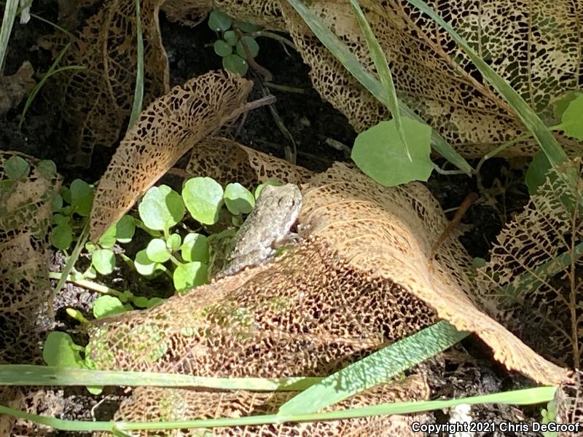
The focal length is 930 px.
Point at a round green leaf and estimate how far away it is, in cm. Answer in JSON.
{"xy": [393, 152], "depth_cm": 25.4}
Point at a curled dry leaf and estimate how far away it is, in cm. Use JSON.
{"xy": [322, 296], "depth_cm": 23.4}
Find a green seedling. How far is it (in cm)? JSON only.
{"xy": [192, 244], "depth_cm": 26.8}
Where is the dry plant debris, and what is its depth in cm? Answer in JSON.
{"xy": [164, 140], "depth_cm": 25.9}
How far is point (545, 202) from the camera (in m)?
0.25
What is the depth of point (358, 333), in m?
0.24
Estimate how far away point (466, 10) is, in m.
0.26
